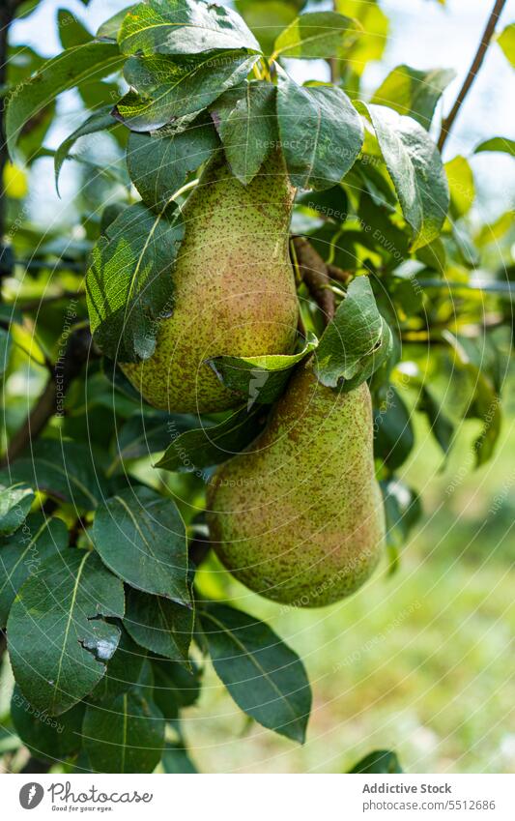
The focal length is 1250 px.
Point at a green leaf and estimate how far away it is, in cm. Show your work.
Location: (132, 279)
Opposite edges: (115, 359), (150, 210)
Size in the image = sqrt((150 - 115)**2 + (359 - 210)**2) = 153 px
True size ~ 5.6 cm
Depth = focal length * true size / size in the image = 1250 * 5.6 / 153 = 45.8 cm
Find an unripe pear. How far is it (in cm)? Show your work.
Location: (224, 288)
Opposite edges: (182, 412), (274, 151)
Size in the image = sqrt((274 - 182)**2 + (412 - 151)**2) = 277 px
True size ~ 10.3 cm
Depth = focal length * true size / size in the image = 1250 * 10.3 / 277 = 46.5 cm
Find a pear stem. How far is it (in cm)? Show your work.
Location: (314, 276)
Opposite edges: (298, 237), (331, 318)
Size in the image = sqrt((331 - 298)**2 + (318 - 237)**2) = 87 px
True size ~ 3.6 cm
Depth = focal length * true size / size in the image = 1250 * 3.6 / 87 = 51.7 cm
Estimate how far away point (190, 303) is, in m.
0.455
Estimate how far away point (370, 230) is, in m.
0.550
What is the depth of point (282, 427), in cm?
49.6
